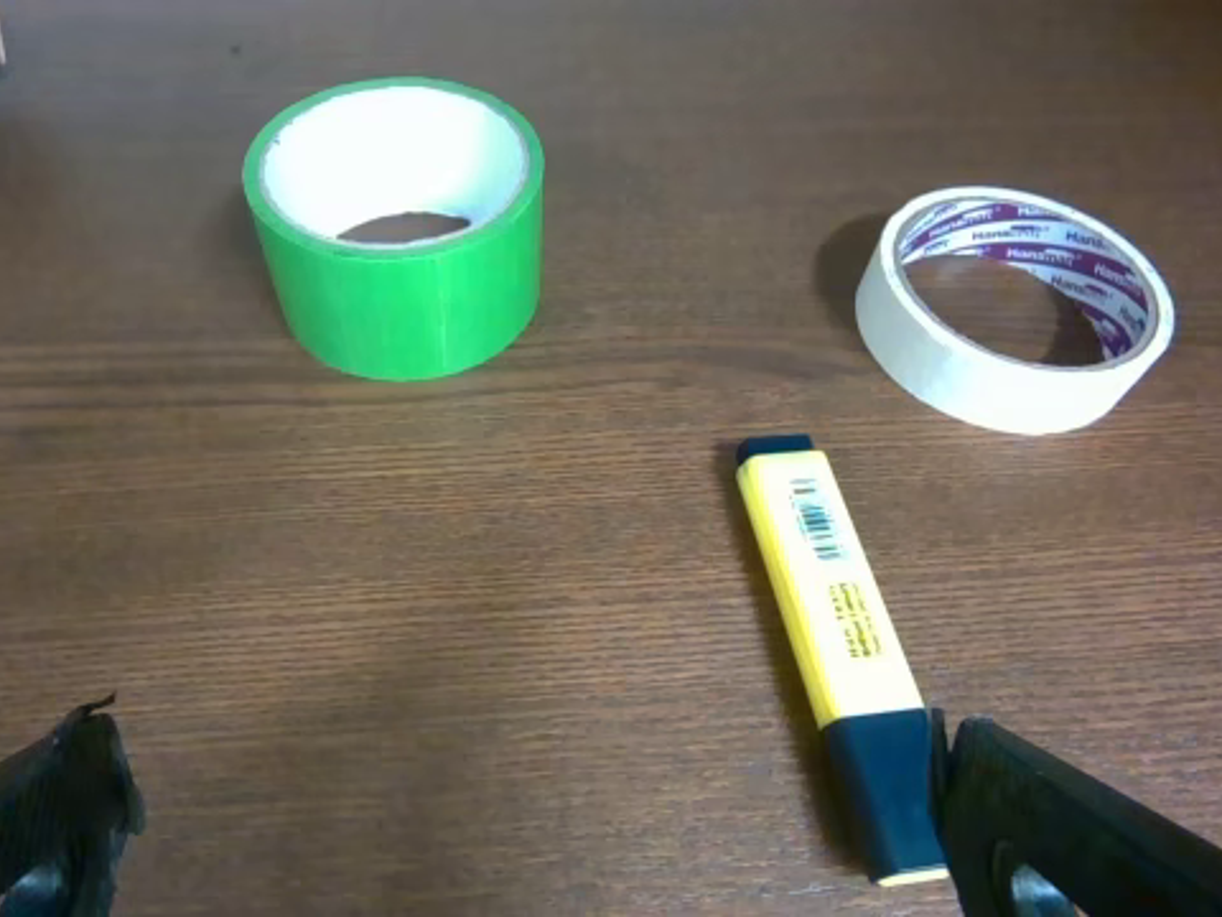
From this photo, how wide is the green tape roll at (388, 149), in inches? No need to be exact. 3 in
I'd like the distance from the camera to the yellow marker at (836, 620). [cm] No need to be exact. 20 cm
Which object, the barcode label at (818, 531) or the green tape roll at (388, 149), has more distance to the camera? The green tape roll
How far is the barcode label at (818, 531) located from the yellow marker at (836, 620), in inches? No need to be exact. 1 in
